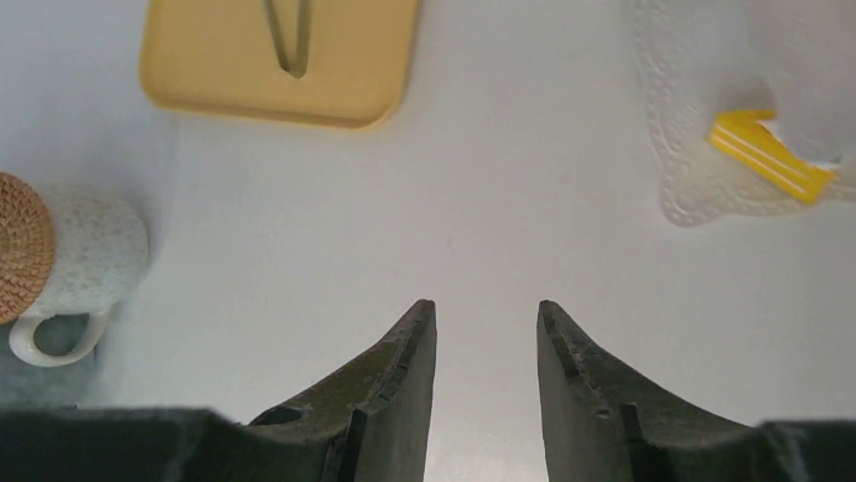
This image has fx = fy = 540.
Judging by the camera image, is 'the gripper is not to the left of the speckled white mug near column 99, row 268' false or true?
true
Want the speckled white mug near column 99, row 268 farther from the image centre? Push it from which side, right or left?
right
